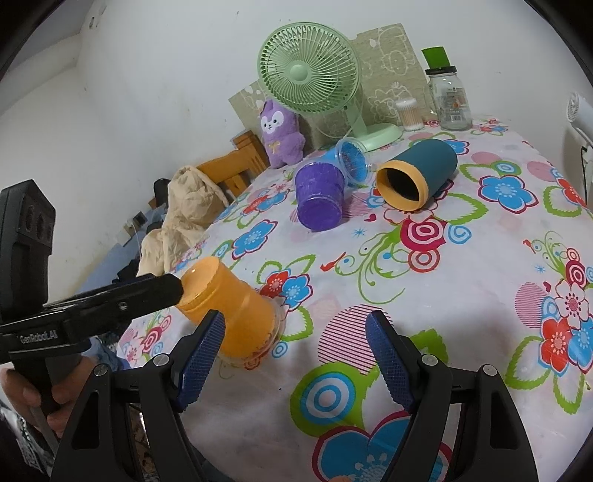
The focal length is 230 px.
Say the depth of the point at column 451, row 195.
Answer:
21.5 cm
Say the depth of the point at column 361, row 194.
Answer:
31.2 cm
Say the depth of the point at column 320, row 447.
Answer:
10.4 cm
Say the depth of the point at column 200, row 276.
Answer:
16.7 cm
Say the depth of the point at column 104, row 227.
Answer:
103.7 cm
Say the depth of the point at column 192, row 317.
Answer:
15.7 cm
